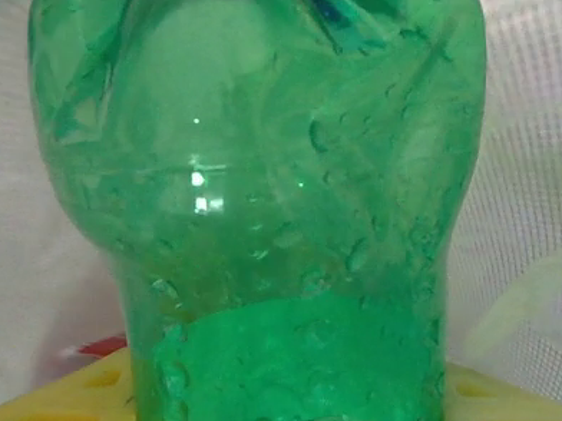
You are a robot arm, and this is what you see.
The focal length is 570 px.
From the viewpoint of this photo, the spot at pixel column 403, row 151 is 68 mm away.
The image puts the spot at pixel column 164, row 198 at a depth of 61 mm.
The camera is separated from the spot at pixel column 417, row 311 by 69 mm.
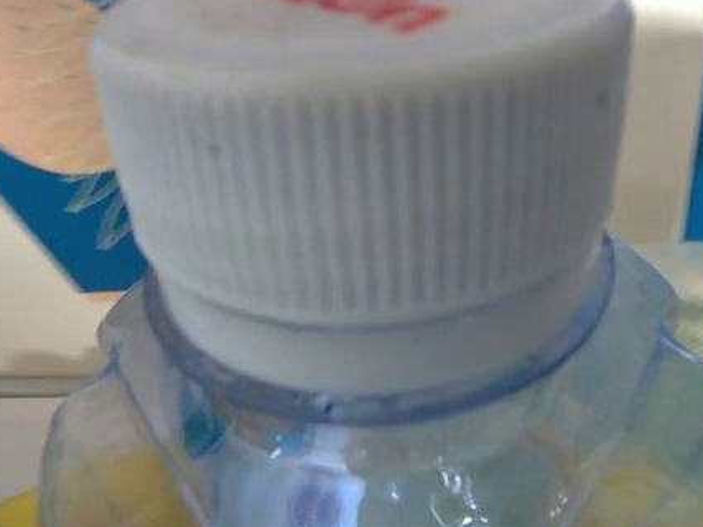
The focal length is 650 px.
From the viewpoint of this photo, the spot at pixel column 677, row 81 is 368 mm away.
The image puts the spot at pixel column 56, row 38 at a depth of 418 mm.
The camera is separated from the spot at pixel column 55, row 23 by 411 mm.
